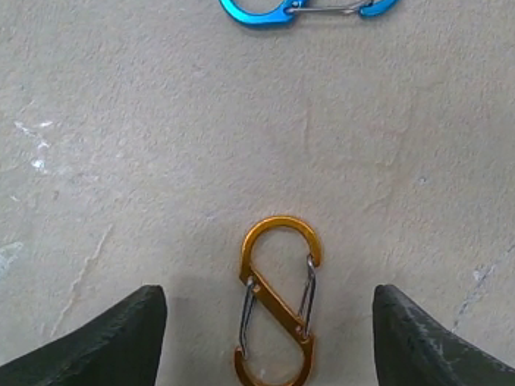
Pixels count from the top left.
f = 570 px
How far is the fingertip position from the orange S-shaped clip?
around 1.8 cm
